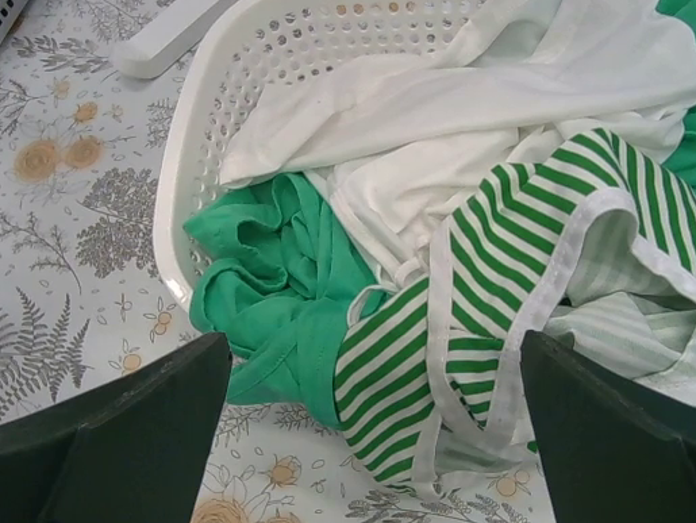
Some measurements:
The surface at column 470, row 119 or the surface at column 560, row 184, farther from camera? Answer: the surface at column 470, row 119
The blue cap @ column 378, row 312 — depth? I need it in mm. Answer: no blue cap in this image
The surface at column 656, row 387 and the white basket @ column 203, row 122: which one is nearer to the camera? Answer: the surface at column 656, row 387
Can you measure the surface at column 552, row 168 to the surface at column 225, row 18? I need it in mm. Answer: 232 millimeters
